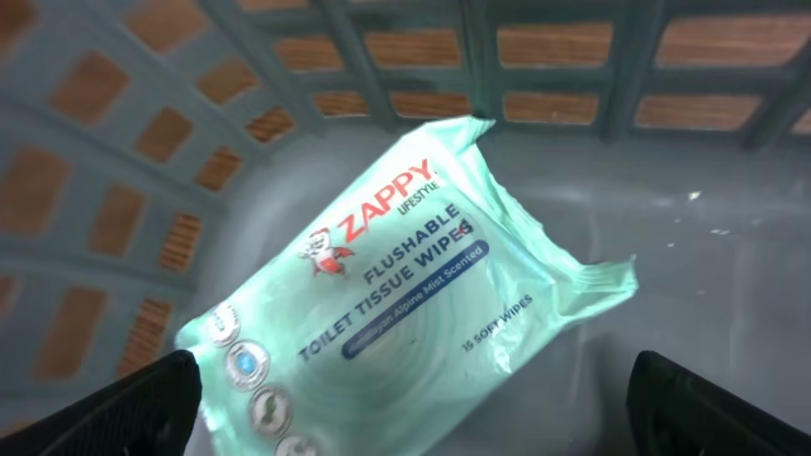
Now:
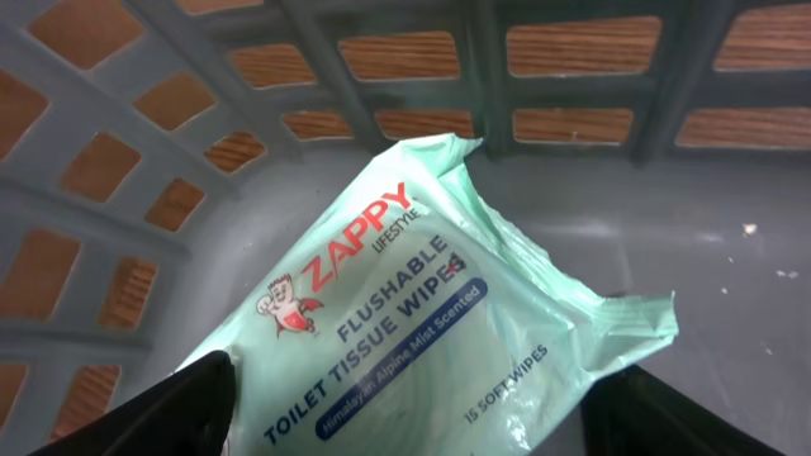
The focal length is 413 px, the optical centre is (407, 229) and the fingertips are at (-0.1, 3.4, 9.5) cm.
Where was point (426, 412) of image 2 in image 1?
[432, 341]
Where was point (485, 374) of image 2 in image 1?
[481, 315]
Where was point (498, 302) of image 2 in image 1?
[496, 259]
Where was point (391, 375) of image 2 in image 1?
[406, 312]
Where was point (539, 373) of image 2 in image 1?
[524, 316]
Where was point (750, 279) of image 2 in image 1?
[694, 237]
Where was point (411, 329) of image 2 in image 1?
[424, 277]
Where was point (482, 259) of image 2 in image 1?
[486, 225]
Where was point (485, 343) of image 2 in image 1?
[483, 291]
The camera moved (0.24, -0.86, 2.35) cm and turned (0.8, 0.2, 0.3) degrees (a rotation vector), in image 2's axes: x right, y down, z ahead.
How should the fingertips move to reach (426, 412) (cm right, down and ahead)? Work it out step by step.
Same point in image 1: (432, 341)
Lens distortion: small
Without the rotation = (432, 341) rotated by (-0.8, -0.2, -0.3) degrees = (431, 347)
Disparity in y = 347 - 412 = -65 px
Pixels from centre = 347 - 229 = 118 px
Depth = (focal length * move down - pixels from centre * move ahead) / disparity = (413 * (-0.86) - 118 * 2.35) / (-65) = (-355.18 - 277.3) / (-65) = -632.48 / (-65) = 9.7 cm
Right of the camera = (x - centre x) * depth / focal length = (426 - 407) * 9.7 / 413 = 0.4 cm
Down from the camera = (y - centre y) * depth / focal length = (412 - 229) * 9.7 / 413 = 4.3 cm
Offset = (right, down, depth) - fingertips = (0.4, 4.3, 9.7) - (-0.1, 3.4, 9.5) = (0.5, 0.9, 0.2) cm
Would the fingertips close on that exact spot? yes
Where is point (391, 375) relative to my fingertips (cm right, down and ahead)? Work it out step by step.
Same point in image 1: (406, 312)
Lens distortion: small
Without the rotation = (406, 312) rotated by (-0.8, -0.2, -0.3) degrees = (405, 318)
Disparity in y = 318 - 375 = -57 px
Pixels from centre = 318 - 229 = 89 px
Depth = (focal length * move down - pixels from centre * move ahead) / disparity = (413 * (-0.86) - 89 * 2.35) / (-57) = (-355.18 - 209.15) / (-57) = -564.33 / (-57) = 9.9 cm
Right of the camera = (x - centre x) * depth / focal length = (391 - 407) * 9.9 / 413 = -0.4 cm
Down from the camera = (y - centre y) * depth / focal length = (375 - 229) * 9.9 / 413 = 3.5 cm
Offset = (right, down, depth) - fingertips = (-0.4, 3.5, 9.9) - (-0.1, 3.4, 9.5) = (-0.3, 0.1, 0.4) cm
Would the fingertips close on that exact spot? yes
